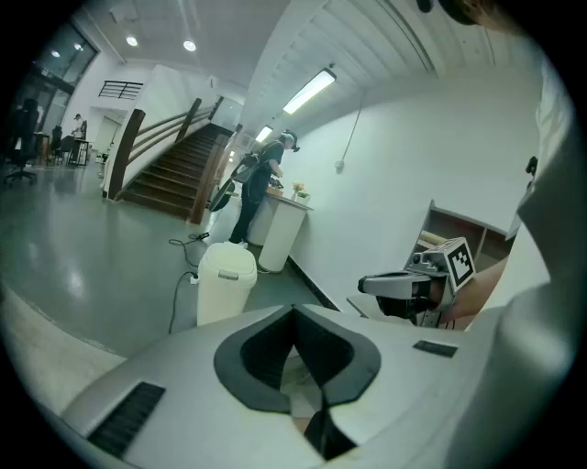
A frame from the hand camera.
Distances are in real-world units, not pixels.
Question: Now find how far the point at (312, 289) is from the point at (278, 263).
Answer: 0.45 metres

Question: The point at (310, 129) or the point at (371, 135), farther from camera?
Answer: the point at (310, 129)

Question: Camera-to-point at (312, 289) range?
Answer: 1.37 metres

Question: Can you tell me which is farther away, the point at (220, 226) or the point at (301, 201)?
Answer: the point at (220, 226)

Question: What's the distance to the point at (299, 270) from the camera position?
Answer: 1.64 metres

Question: Say the depth of the point at (278, 263).
Answer: 1.45 metres

Question: Based on this photo, what's the distance between the point at (371, 135) and the point at (310, 129)?
Answer: 1.66 metres

